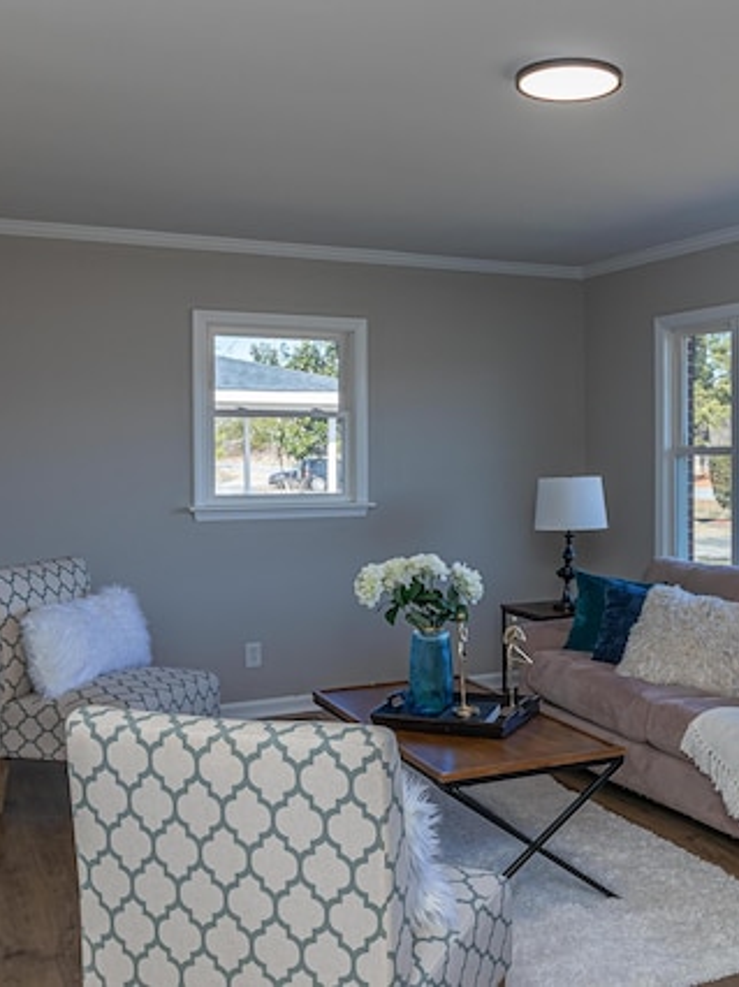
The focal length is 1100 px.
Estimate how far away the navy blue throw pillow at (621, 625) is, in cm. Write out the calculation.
Edge pixels: (629, 582), (605, 663)
Actual size ≈ 37.5 cm
Apparent size = √((629 − 605)² + (663 − 582)²) = 84 px
Distance = focal length × actual size / apparent size = 1100 × 37.5 / 84 = 491.1 cm
